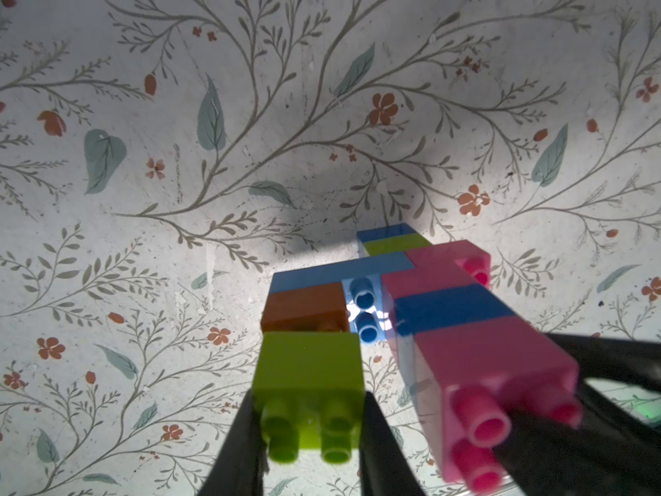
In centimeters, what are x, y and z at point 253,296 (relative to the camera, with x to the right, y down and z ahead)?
(-4.9, 2.9, 17.6)

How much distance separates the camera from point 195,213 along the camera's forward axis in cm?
15.6

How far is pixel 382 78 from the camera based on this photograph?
145mm

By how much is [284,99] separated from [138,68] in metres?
0.070

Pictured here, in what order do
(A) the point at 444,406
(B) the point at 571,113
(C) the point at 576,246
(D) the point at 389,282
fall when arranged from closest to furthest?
(A) the point at 444,406, (D) the point at 389,282, (B) the point at 571,113, (C) the point at 576,246

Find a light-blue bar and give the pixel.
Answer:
(335, 269)

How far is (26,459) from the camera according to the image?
0.196m

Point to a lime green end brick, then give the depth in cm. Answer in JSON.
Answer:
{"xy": [307, 374], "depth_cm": 7.8}

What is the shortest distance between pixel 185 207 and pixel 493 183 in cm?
18.1

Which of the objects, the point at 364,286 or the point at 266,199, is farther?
the point at 266,199

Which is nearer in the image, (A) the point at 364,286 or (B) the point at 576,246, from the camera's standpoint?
(A) the point at 364,286

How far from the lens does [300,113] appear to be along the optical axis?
0.479 feet

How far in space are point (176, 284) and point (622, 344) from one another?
0.194 metres

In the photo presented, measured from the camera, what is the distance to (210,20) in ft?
0.424

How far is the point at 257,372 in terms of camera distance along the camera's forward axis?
0.079 m

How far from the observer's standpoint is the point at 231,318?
179mm

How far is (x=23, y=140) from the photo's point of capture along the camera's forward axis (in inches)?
5.34

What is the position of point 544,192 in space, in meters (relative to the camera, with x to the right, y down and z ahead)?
(0.132, -0.032, 0.175)

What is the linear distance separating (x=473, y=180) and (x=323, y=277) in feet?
0.370
